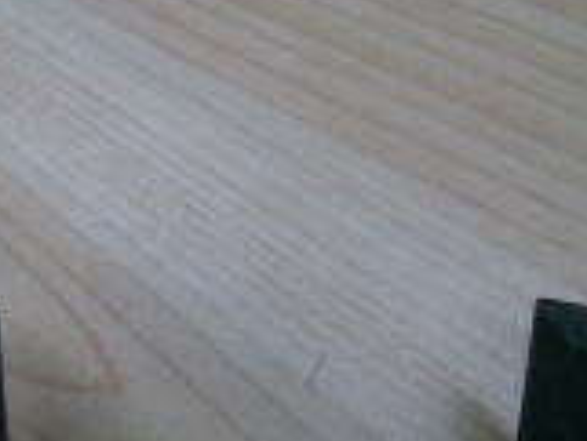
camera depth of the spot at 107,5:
149 mm.
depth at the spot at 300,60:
146 mm.
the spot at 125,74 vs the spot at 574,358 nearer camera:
The spot at 574,358.
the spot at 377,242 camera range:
127 mm.
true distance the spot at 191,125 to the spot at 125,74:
16 mm.
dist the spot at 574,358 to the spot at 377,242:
47 mm.
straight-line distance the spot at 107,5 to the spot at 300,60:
38 mm.
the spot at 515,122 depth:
144 mm.
